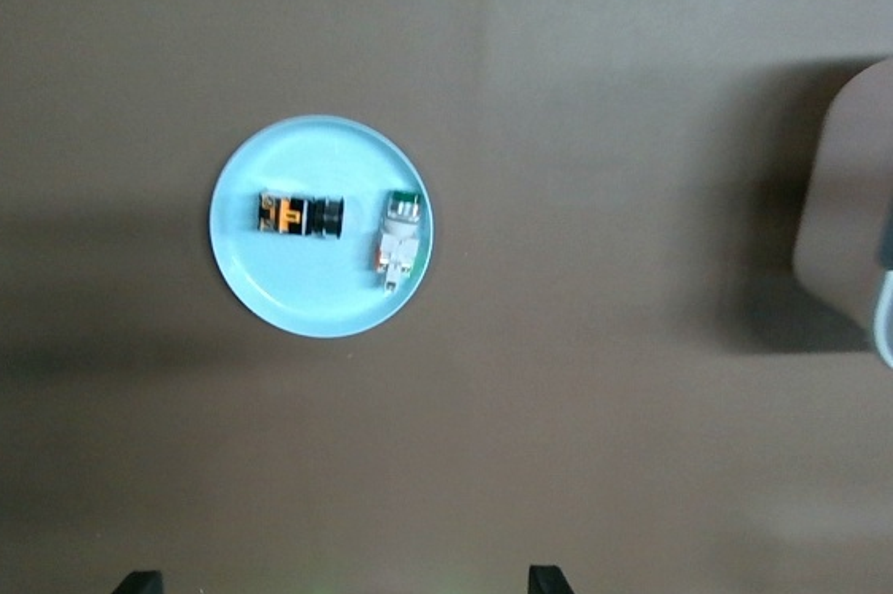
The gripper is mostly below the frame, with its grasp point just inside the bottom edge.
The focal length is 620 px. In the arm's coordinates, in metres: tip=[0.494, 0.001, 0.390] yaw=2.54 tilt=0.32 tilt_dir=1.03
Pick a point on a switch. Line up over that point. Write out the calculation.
Switch: pixel (301, 215)
Where the gripper would land: (367, 235)
Offset right in the image ~ -0.051 m
Offset up in the image ~ 0.025 m
Image right, in the arm's axes = (cos(yaw), sin(yaw)) = (cos(2.54), sin(2.54)) = (-0.824, 0.566)
Image up, in the arm's axes = (-sin(yaw), cos(yaw)) = (-0.566, -0.824)
Move = offset right * image right + offset up * image up = -0.051 * (-0.824, 0.566) + 0.025 * (-0.566, -0.824) = (0.028, -0.049) m
Goal = tip + move = (0.494, 0.001) + (0.028, -0.049) = (0.522, -0.048) m
Length of the move = sqrt(0.028**2 + (-0.049)**2) = 0.056 m
Lined up to begin with (within 0.02 m)? 0.056 >= 0.02, so no
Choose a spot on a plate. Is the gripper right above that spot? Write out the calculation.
Plate: pixel (289, 288)
Where the gripper would land: (367, 235)
Offset right in the image ~ -0.069 m
Offset up in the image ~ -0.045 m
Image right, in the arm's axes = (cos(yaw), sin(yaw)) = (cos(2.54), sin(2.54)) = (-0.824, 0.566)
Image up, in the arm's axes = (-sin(yaw), cos(yaw)) = (-0.566, -0.824)
Move = offset right * image right + offset up * image up = -0.069 * (-0.824, 0.566) + (-0.045) * (-0.566, -0.824) = (0.082, -0.002) m
Goal = tip + move = (0.494, 0.001) + (0.082, -0.002) = (0.576, -0.001) m
Length of the move = sqrt(0.082**2 + (-0.002)**2) = 0.082 m
Lined up (within 0.02 m)? 0.082 >= 0.02, so no
